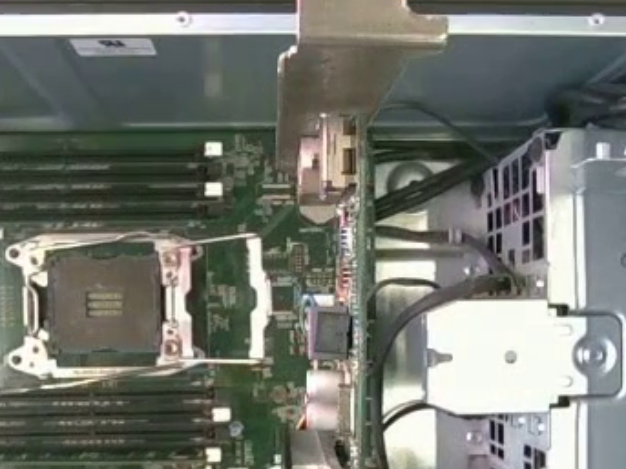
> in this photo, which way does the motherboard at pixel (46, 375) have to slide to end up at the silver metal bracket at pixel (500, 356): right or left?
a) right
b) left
a
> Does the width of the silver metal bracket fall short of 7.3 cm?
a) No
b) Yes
b
